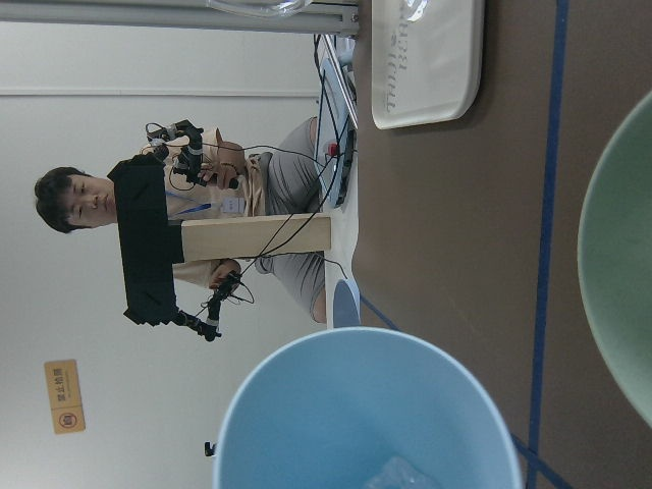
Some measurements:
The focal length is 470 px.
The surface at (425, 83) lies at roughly 45 cm from the camera.
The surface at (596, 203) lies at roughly 19 cm from the camera.
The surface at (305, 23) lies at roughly 60 cm from the camera.
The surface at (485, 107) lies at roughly 36 cm from the camera.
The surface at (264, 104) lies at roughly 245 cm from the camera.
